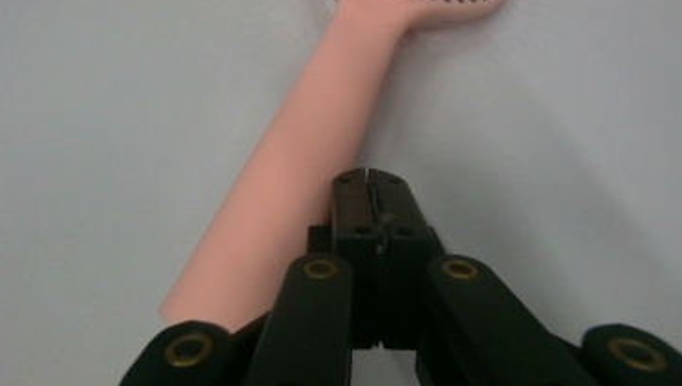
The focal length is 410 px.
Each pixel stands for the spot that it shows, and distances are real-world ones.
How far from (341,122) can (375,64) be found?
0.70 inches

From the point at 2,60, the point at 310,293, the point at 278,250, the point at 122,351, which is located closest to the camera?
the point at 310,293

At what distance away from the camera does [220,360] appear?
0.05 m

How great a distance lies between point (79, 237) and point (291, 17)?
98 mm

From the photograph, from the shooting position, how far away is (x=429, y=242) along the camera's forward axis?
75 mm

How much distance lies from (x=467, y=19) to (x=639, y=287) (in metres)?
0.10

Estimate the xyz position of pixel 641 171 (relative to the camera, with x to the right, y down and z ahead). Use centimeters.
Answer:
(9.1, -0.7, 12.6)

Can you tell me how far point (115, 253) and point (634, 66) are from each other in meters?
0.17

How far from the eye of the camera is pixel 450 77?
13.5 cm

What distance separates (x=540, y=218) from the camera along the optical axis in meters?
0.12

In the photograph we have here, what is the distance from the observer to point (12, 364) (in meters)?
0.11

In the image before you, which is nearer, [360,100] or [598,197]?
[360,100]

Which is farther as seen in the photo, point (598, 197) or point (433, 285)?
point (598, 197)

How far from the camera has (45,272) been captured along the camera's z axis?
0.11 m

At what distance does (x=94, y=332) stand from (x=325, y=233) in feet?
0.24

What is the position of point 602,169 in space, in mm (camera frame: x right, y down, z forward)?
(79, -7, 126)

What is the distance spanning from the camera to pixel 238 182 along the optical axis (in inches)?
3.61

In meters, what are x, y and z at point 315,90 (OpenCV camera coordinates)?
(-0.006, -0.024, 0.096)

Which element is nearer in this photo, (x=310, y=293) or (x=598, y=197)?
(x=310, y=293)

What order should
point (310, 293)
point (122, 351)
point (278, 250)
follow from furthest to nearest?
1. point (122, 351)
2. point (278, 250)
3. point (310, 293)

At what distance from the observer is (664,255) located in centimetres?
11.9

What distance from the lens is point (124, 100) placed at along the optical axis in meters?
0.13

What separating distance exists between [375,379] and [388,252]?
0.140ft
